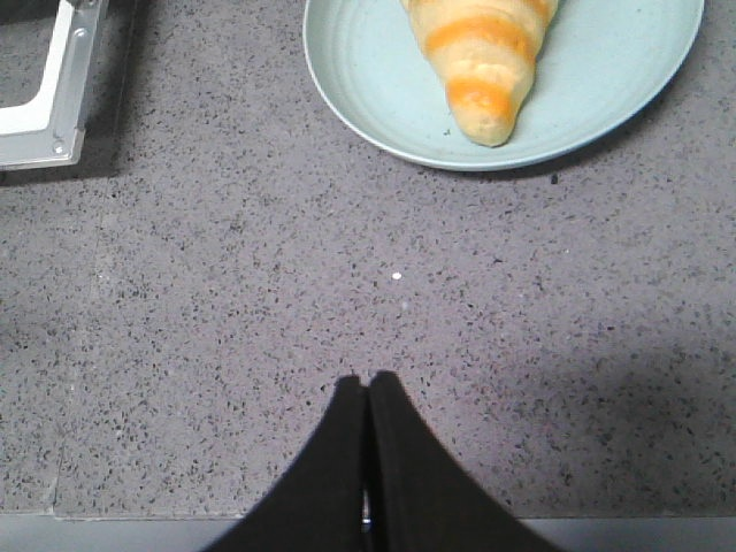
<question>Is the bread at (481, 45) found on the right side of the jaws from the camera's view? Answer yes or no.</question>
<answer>yes</answer>
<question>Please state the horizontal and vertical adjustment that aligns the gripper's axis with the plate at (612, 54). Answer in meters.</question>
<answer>0.125 m right, 0.069 m up</answer>
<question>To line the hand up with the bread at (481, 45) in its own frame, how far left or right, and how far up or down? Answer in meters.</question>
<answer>0.054 m right, 0.074 m up</answer>
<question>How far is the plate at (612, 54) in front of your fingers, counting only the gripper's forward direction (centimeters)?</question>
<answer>21.0 cm</answer>
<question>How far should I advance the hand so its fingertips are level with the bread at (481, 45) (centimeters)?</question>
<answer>19.1 cm</answer>
